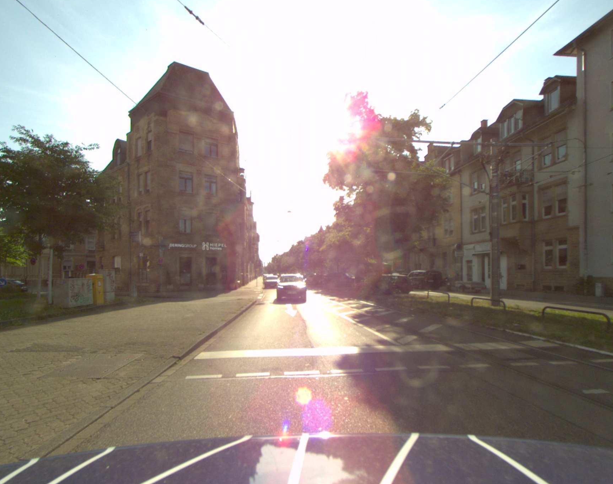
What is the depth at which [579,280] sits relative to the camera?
65.6 feet

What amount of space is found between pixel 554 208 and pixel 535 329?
18031mm

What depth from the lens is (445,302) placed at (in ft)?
52.6

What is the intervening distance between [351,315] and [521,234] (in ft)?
58.8

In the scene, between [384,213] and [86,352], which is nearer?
[86,352]

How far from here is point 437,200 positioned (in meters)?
19.3

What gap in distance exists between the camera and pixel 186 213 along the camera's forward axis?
2899 cm

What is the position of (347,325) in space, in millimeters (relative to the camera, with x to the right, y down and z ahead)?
(1289, 2644, 9934)

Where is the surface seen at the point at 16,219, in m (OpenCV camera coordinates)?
(-11.57, -0.85, 13.03)

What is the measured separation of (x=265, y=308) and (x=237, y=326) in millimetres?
5218

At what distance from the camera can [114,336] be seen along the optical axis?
7.68 metres

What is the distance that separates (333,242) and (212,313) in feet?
61.8

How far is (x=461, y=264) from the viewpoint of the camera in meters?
31.9

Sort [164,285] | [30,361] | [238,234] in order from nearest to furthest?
[30,361] → [164,285] → [238,234]

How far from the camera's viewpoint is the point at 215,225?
30323 millimetres

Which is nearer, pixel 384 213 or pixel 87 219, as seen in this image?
pixel 87 219

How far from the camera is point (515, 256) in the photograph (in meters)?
25.3

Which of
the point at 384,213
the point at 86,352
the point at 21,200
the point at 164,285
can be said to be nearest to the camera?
the point at 86,352

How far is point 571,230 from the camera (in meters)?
20.7

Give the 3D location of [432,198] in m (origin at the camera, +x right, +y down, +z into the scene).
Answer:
(7.46, -2.48, 19.48)

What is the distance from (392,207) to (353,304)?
20.8 ft

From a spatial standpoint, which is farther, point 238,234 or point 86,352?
point 238,234

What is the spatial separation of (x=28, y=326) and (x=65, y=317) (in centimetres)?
158
